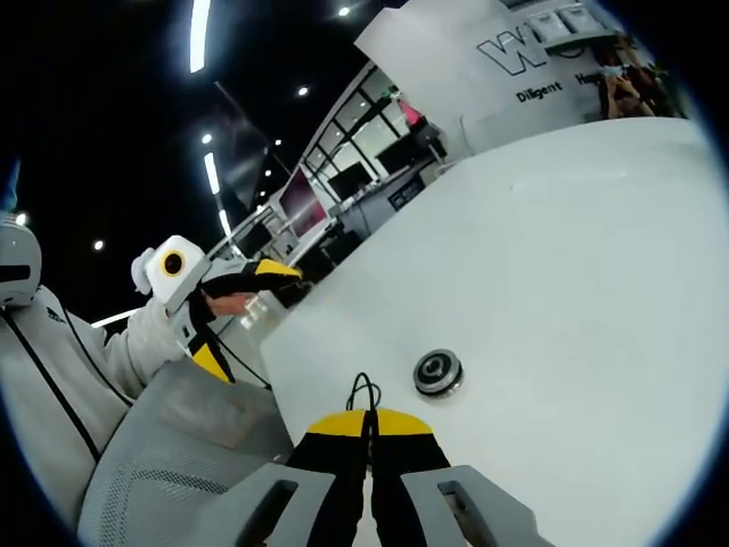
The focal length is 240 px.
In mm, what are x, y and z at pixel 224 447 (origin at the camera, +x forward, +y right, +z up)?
(234, -195, -215)

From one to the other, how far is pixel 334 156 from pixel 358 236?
255.5cm

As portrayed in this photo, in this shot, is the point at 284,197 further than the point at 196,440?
Yes

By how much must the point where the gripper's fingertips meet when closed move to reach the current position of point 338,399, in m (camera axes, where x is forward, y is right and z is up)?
(0.132, -0.037, -0.065)

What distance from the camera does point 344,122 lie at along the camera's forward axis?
338.3cm

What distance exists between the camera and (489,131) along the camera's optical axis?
1.652 metres

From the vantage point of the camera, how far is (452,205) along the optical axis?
21.22 inches

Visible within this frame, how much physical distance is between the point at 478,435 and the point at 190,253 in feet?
1.039

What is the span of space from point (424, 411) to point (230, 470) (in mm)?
254

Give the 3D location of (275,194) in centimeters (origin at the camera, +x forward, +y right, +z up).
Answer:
(500.3, -214.7, 221.8)

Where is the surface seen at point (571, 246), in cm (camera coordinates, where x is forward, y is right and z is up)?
(19.6, 23.0, 4.8)

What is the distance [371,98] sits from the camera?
9.038ft

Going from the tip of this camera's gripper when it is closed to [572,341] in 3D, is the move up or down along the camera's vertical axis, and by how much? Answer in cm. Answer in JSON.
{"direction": "up", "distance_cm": 2.2}

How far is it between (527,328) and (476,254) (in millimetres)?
166

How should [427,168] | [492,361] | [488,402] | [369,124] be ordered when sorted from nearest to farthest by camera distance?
[488,402], [492,361], [427,168], [369,124]

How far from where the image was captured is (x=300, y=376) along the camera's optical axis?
0.350 meters

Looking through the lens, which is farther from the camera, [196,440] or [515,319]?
[196,440]

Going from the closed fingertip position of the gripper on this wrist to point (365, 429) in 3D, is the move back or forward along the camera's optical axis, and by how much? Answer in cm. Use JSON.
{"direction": "back", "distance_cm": 4.5}

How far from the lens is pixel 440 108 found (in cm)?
179.4

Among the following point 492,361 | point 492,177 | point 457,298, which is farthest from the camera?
point 492,177

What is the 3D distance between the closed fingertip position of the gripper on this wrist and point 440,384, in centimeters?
7.2

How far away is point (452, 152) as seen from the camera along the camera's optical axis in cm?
206.7

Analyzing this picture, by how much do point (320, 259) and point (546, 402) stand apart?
3.672 metres

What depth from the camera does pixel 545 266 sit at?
208 mm

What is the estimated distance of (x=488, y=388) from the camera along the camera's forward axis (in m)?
0.159

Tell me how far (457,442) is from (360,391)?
131 millimetres

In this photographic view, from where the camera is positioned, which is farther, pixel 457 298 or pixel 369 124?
pixel 369 124
